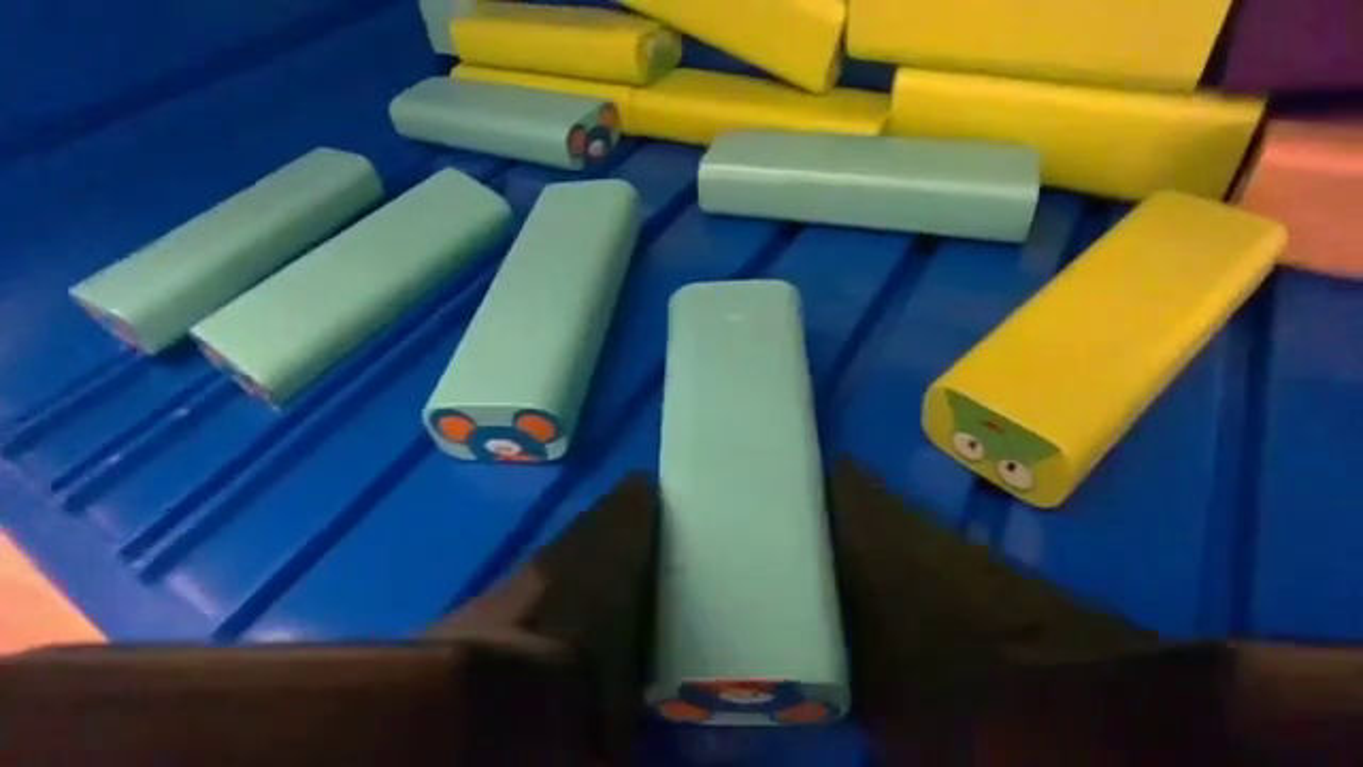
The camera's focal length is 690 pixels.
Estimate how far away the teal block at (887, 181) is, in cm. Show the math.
Physical size: about 7.1 cm
Edge pixels: (702, 164), (1037, 195)
Size in the image = sqrt((1037 - 702)^2 + (195 - 164)^2) = 336 px
Distance = focal length * physical size / size in the image = 690 * 7.1 / 336 = 14.6 cm
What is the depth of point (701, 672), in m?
0.078
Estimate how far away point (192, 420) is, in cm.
13.0
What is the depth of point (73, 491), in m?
0.122
